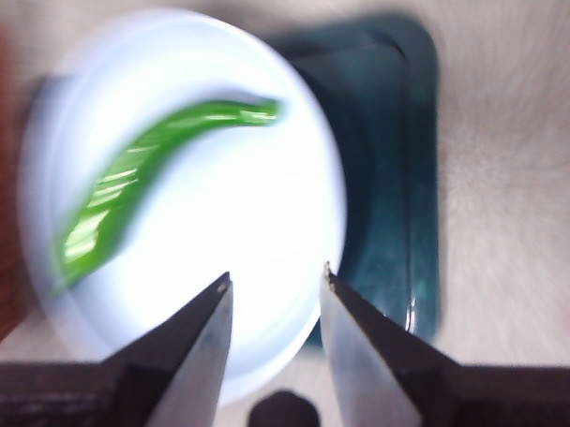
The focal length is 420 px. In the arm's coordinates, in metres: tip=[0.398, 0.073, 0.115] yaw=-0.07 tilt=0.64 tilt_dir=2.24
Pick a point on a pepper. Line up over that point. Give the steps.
Pepper: at (92, 239)
Where the gripper would land: (366, 276)
Error right in the picture ~ -0.155 m
Error up in the picture ~ 0.016 m
Picture right, in the arm's axes = (cos(yaw), sin(yaw)) = (cos(-0.07), sin(-0.07)) = (0.998, -0.070)
Picture up, in the arm's axes = (-sin(yaw), cos(yaw)) = (0.070, 0.998)
Move = error right * picture right + error up * picture up = -0.155 * (0.998, -0.070) + 0.016 * (0.070, 0.998) = (-0.154, 0.027) m
New position = tip + move = (0.398, 0.073) + (-0.154, 0.027) = (0.244, 0.100) m
Length of the move = sqrt((-0.154)**2 + 0.027**2) = 0.156 m
Lined up before the move (within 0.02 m)? 0.156 >= 0.02, so no
